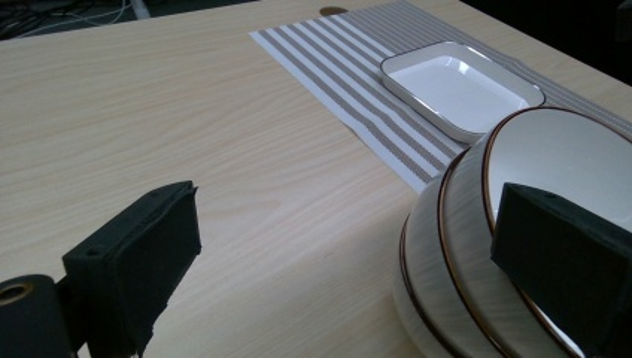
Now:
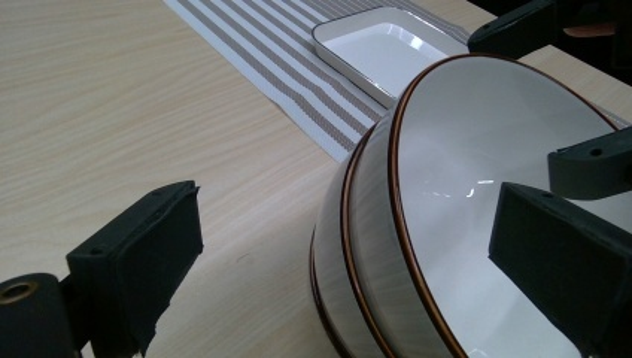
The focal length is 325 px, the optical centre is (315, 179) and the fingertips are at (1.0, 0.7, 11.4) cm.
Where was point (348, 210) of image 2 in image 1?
[444, 216]
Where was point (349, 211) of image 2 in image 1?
[444, 217]
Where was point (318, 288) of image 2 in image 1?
[408, 276]
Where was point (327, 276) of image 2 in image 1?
[420, 265]
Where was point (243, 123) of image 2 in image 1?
[323, 143]
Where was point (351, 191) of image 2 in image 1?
[445, 203]
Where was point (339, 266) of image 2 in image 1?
[434, 255]
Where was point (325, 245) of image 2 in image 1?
[420, 242]
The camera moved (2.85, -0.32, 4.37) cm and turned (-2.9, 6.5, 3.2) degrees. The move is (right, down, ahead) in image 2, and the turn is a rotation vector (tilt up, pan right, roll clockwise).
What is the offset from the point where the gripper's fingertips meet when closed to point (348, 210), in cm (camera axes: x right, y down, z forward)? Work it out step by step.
Match in image 1: (444, 216)
Lens distortion: small
Without the rotation = (444, 216) rotated by (2.9, -6.5, -3.2) degrees = (404, 192)
Parallax in x = 404 − 348 = 56 px
Pixels from centre = 404 − 315 = 89 px
Depth = (focal length × move right − pixels from centre × move ahead) ÷ parallax = (325 × 2.85 − 89 × 4.37) ÷ 56 = (926.25 − 388.93) ÷ 56 = 537.32 ÷ 56 = 9.6 cm
Right of the camera = (x − centre x) × depth ÷ focal length = (348 − 315) × 9.6 ÷ 325 = 1.0 cm
Down from the camera = (y − centre y) × depth ÷ focal length = (210 − 179) × 9.6 ÷ 325 = 0.9 cm
From the fingertips = (right, down, depth) − fingertips = (1.0, 0.9, 9.6) − (1.0, 0.7, 11.4) = (0.0, 0.2, -1.8) cm
Would closing now pinch that exact spot? yes
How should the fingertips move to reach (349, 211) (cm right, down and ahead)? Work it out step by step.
Match in image 1: (444, 217)
Lens distortion: small
Without the rotation = (444, 217) rotated by (2.9, -6.5, -3.2) degrees = (404, 193)
Parallax in x = 404 − 349 = 55 px
Pixels from centre = 404 − 315 = 89 px
Depth = (focal length × move right − pixels from centre × move ahead) ÷ parallax = (325 × 2.85 − 89 × 4.37) ÷ 55 = (926.25 − 388.93) ÷ 55 = 537.32 ÷ 55 = 9.8 cm
Right of the camera = (x − centre x) × depth ÷ focal length = (349 − 315) × 9.8 ÷ 325 = 1.0 cm
Down from the camera = (y − centre y) × depth ÷ focal length = (211 − 179) × 9.8 ÷ 325 = 1.0 cm
From the fingertips = (right, down, depth) − fingertips = (1.0, 1.0, 9.8) − (1.0, 0.7, 11.4) = (0.0, 0.3, -1.6) cm
Would closing now pinch that exact spot? yes
